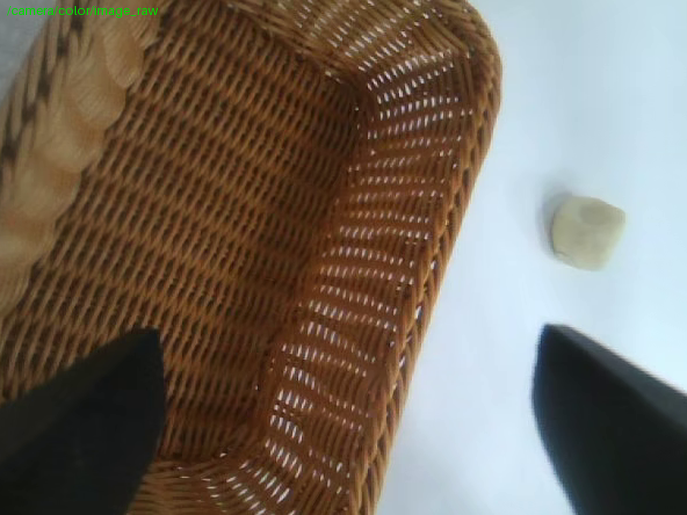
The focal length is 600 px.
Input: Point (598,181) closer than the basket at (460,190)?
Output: nope
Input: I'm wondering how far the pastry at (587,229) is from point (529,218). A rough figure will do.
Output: 5 cm
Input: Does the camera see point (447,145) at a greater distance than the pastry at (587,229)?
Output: nope
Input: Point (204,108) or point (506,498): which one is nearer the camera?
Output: point (204,108)
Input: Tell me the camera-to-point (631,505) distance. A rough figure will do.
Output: 9 cm
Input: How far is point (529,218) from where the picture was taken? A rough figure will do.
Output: 47 cm
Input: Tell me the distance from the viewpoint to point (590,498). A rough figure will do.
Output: 10 cm
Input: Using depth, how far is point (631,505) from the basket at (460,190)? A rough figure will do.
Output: 21 cm
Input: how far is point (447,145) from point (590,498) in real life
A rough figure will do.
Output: 23 cm
